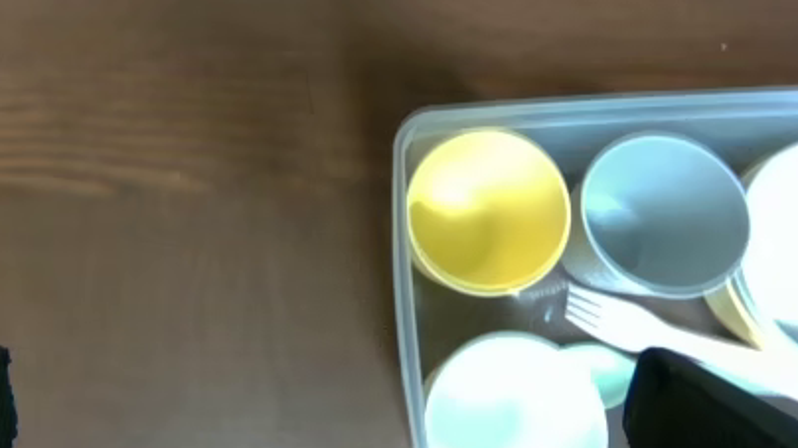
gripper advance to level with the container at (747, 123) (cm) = 22.2
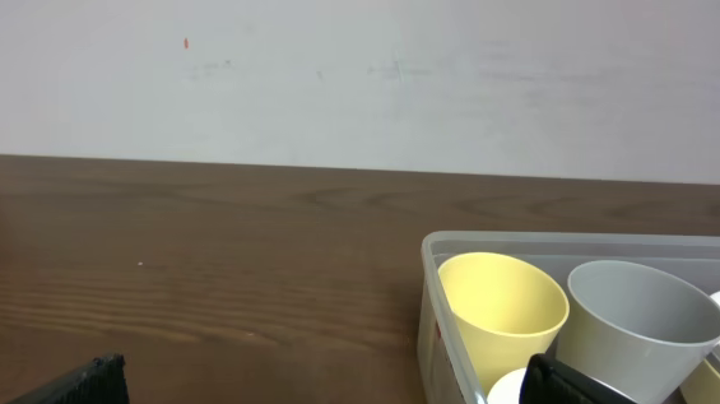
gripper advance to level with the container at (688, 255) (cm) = 17.5
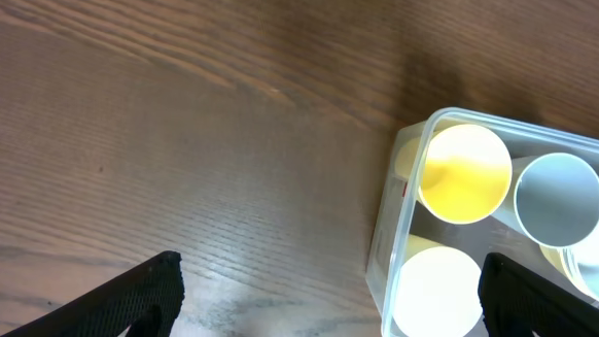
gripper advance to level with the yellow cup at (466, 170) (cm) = 19.3
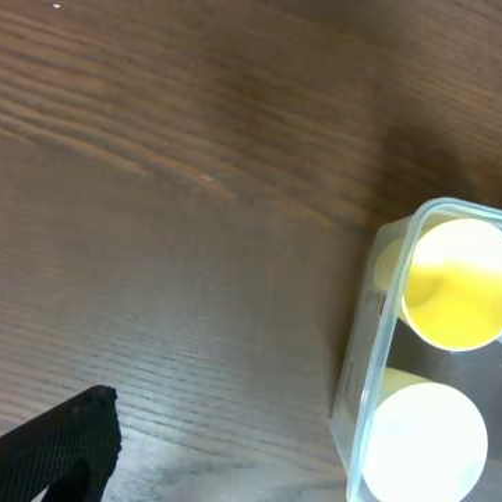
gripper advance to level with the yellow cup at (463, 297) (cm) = 19.8
